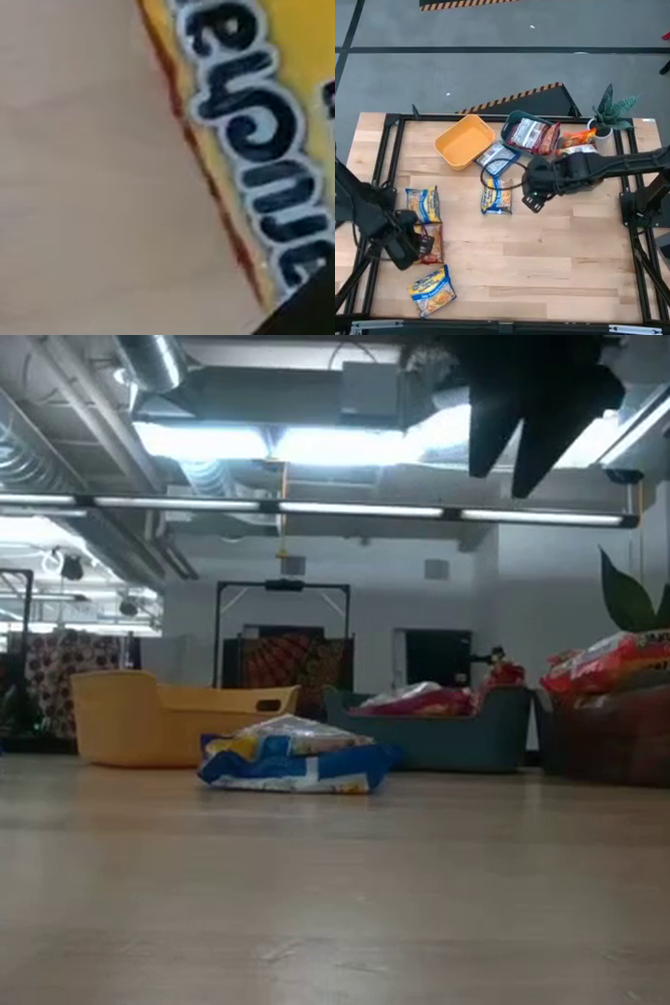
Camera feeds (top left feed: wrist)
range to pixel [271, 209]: 13.7 centimeters
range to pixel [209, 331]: 18.0 centimeters
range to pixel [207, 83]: 13.2 centimeters
